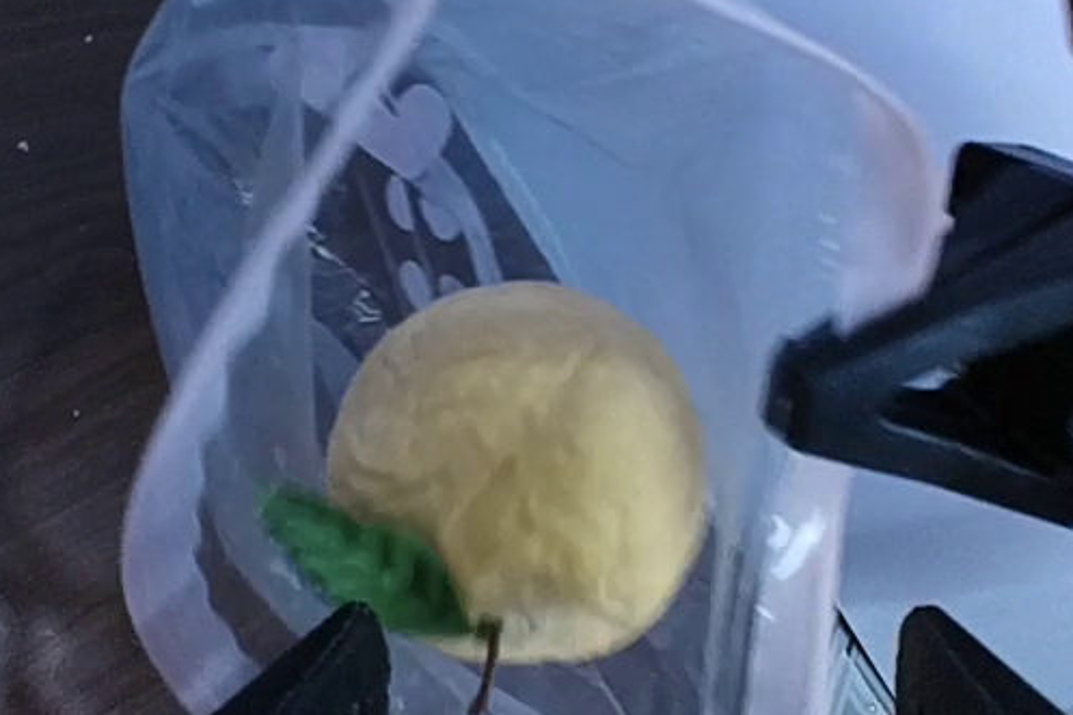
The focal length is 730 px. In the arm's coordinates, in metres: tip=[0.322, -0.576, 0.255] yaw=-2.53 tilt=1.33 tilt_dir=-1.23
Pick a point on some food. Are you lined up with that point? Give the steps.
Food: pixel (473, 402)
Going straight down, the gripper lands at: (187, 711)
Gap right in the picture: about -0.027 m (measured in the arm's xy plane; from this camera angle, the point appears right of the landing spot)
Gap up in the picture: about 0.033 m
Picture right, in the arm's axes = (cos(yaw), sin(yaw)) = (cos(-2.53), sin(-2.53)) = (-0.819, -0.574)
Picture up, in the arm's axes = (-sin(yaw), cos(yaw)) = (0.574, -0.819)
Move = gap right * picture right + gap up * picture up = -0.027 * (-0.819, -0.574) + 0.033 * (0.574, -0.819) = (0.041, -0.012) m
New position = tip + move = (0.322, -0.576) + (0.041, -0.012) = (0.363, -0.588) m
Length of the move = sqrt(0.041^2 + (-0.012)^2) = 0.043 m
Lined up (within 0.02 m)? 0.043 >= 0.02, so no
